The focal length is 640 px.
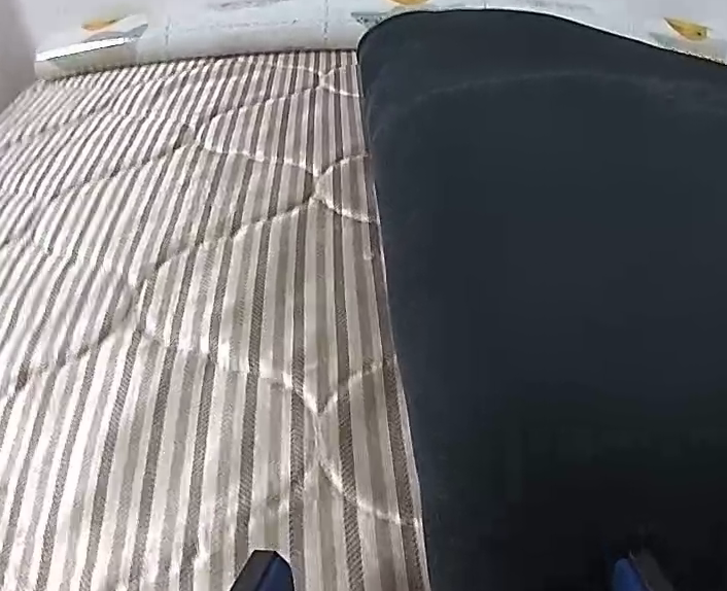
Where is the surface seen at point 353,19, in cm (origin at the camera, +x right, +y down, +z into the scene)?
(-1.3, -21.5, 45.8)

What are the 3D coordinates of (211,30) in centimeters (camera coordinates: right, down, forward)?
(-12.1, -20.7, 45.1)

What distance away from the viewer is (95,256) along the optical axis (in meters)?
0.273

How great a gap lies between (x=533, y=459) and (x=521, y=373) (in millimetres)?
23

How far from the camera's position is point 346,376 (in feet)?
0.699

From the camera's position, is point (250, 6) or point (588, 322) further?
point (250, 6)

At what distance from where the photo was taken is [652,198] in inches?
7.51

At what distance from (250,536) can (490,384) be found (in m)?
0.081

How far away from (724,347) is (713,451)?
3.2cm

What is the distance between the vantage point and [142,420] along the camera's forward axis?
7.84 inches

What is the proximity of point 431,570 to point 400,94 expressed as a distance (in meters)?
0.212

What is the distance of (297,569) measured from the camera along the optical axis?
158 mm

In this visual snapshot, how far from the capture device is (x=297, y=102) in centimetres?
39.6

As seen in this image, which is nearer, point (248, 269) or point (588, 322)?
point (588, 322)

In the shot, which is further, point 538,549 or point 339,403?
point 339,403

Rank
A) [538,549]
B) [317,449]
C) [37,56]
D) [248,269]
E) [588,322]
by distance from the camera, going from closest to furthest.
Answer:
1. [538,549]
2. [588,322]
3. [317,449]
4. [248,269]
5. [37,56]

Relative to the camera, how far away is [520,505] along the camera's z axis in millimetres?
122

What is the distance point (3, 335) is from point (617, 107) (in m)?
0.269

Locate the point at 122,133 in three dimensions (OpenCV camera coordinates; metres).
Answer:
(-0.152, -0.105, 0.368)

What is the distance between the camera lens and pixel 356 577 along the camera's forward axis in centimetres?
15.6

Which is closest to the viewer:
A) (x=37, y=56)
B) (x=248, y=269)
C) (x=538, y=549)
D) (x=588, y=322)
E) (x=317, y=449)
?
(x=538, y=549)

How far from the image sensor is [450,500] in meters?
0.127

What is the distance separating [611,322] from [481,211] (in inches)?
2.25
